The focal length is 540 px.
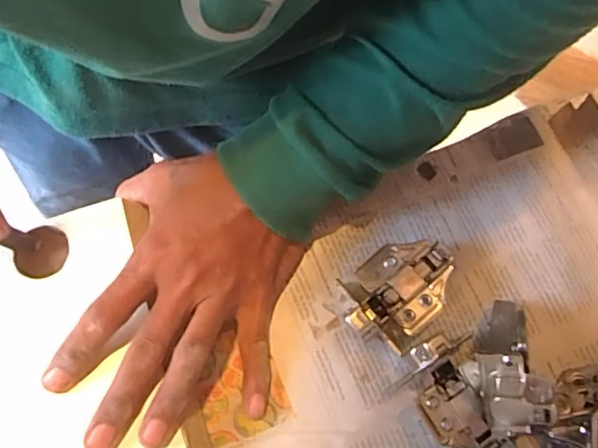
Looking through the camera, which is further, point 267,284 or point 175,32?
point 267,284

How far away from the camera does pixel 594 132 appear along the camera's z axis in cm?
35.7

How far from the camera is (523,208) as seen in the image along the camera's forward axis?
36.4cm

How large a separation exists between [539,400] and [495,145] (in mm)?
190

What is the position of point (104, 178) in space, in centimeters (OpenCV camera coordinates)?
(-19.3, -4.5, 55.8)

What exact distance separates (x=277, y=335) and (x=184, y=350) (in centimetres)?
6.4

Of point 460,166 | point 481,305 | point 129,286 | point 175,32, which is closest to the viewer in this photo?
point 175,32

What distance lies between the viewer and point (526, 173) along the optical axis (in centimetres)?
37.2

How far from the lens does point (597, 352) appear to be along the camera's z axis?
0.326 metres

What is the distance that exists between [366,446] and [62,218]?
23.7cm

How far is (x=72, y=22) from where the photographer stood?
0.839 ft

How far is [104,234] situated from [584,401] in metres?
0.307

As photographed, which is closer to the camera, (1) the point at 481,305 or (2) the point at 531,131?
(1) the point at 481,305

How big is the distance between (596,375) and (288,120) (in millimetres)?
240

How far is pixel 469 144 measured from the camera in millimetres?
385

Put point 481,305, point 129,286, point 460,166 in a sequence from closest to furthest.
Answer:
point 129,286 → point 481,305 → point 460,166

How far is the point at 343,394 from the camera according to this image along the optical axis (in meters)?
0.322

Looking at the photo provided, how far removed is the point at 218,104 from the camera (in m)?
0.378

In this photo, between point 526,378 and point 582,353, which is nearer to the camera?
point 526,378

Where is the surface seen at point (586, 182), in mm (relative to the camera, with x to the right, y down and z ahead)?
(200, -29, 366)

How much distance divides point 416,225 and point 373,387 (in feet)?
0.368

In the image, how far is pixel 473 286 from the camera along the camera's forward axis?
0.349 metres

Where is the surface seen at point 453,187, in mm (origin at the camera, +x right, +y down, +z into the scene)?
(108, -26, 374)
